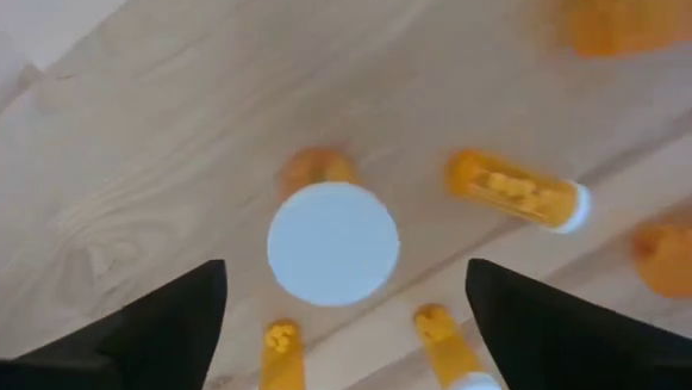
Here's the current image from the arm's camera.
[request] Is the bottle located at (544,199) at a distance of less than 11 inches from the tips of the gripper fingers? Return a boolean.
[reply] True
